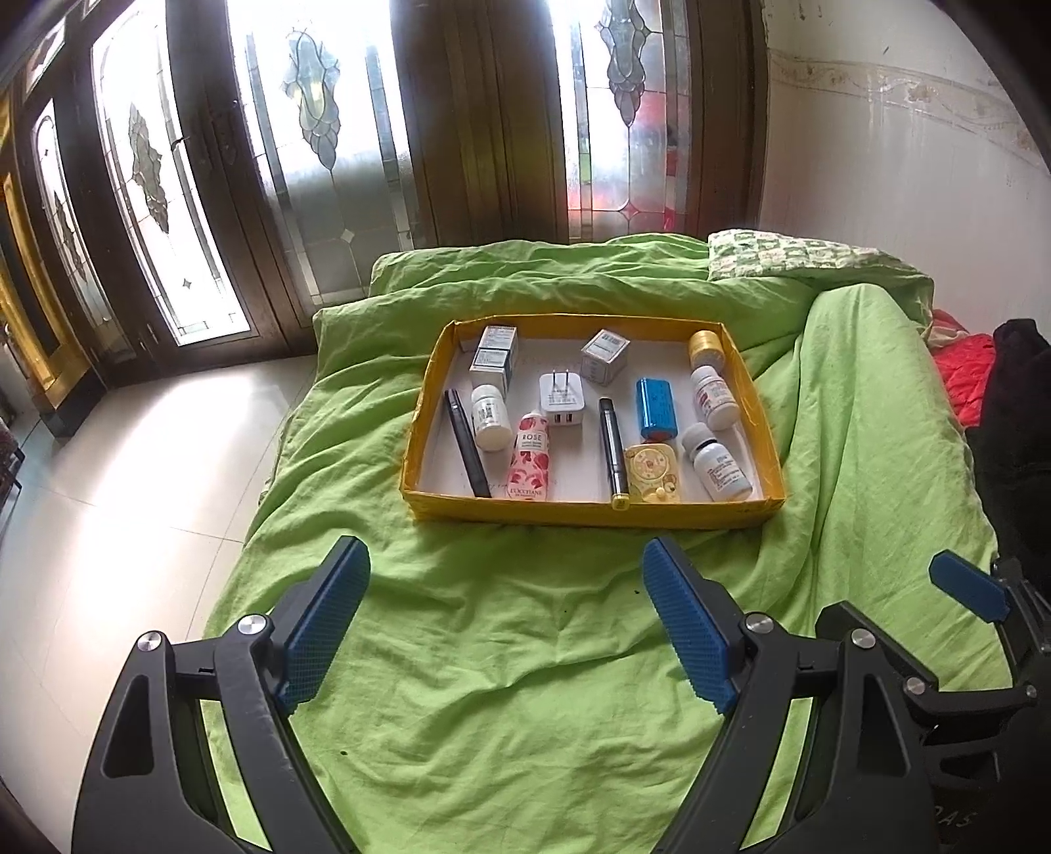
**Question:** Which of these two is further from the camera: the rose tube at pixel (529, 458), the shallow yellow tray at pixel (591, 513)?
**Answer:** the rose tube

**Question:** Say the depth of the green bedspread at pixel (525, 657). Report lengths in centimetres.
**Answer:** 24.8 centimetres

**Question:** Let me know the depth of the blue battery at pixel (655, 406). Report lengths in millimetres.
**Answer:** 361 millimetres

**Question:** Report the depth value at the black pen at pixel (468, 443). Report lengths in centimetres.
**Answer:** 36.2 centimetres

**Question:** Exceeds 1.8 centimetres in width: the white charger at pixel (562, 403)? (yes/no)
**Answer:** yes

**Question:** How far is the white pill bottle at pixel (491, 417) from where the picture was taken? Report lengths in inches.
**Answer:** 13.8 inches

